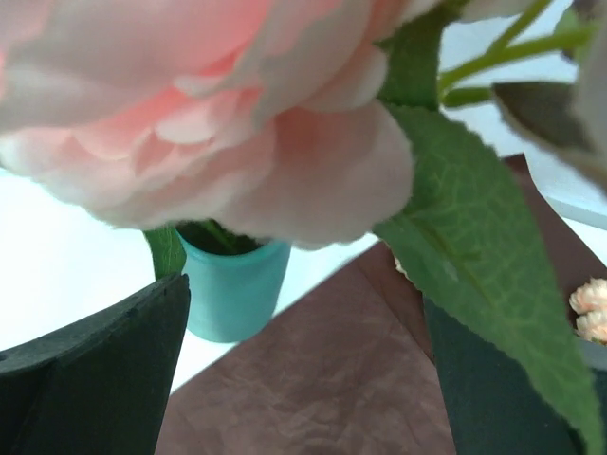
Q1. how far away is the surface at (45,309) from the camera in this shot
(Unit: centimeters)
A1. 38.0 centimetres

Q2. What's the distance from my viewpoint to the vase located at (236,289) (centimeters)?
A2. 24.5 centimetres

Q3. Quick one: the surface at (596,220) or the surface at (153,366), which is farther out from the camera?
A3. the surface at (596,220)

